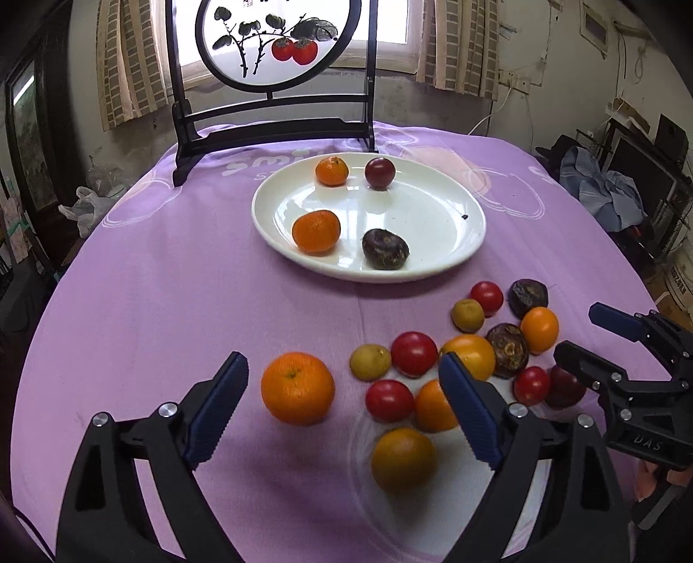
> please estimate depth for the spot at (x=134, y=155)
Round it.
85 cm
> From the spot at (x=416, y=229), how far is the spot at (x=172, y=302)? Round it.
26 cm
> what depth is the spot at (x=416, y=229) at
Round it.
28 cm
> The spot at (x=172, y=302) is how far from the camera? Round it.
21 cm
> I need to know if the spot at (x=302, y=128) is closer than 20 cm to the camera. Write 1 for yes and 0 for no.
0
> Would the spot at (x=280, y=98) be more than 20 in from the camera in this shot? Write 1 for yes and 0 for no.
0
